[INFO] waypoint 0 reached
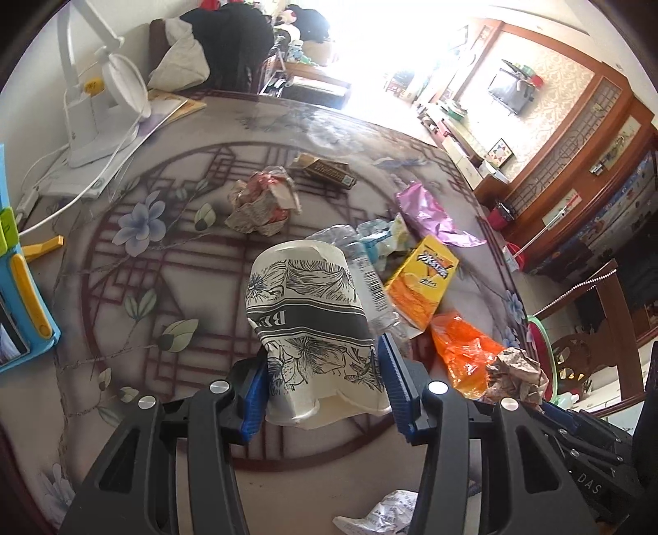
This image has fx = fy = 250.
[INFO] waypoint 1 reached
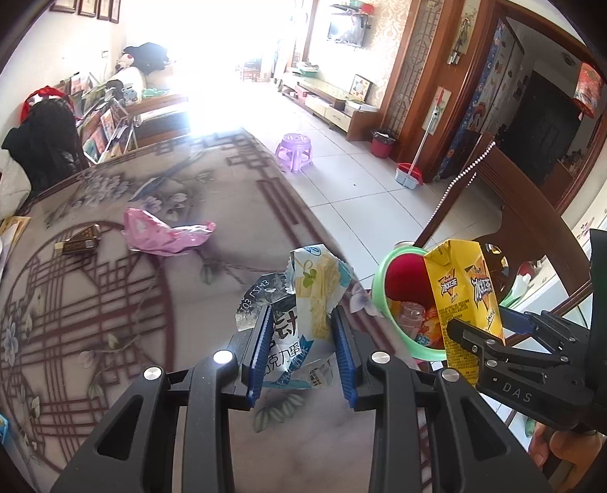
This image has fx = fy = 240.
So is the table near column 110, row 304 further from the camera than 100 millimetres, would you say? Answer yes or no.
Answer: Yes
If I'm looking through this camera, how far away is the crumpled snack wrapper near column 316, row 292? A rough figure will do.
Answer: 110 millimetres
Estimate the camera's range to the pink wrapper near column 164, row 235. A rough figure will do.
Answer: 257 millimetres
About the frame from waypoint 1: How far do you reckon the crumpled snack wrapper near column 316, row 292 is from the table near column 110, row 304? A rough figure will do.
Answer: 286 millimetres
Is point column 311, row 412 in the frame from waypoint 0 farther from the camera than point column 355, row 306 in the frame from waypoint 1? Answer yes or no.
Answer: No
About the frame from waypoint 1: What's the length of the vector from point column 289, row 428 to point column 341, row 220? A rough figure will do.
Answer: 1378 millimetres
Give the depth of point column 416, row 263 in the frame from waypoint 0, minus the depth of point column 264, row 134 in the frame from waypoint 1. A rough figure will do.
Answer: -1881 millimetres
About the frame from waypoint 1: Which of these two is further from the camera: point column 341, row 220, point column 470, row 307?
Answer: Point column 341, row 220
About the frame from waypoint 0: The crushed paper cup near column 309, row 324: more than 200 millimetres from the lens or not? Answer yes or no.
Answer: No
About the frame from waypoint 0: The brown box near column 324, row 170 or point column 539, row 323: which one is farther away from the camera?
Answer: Point column 539, row 323
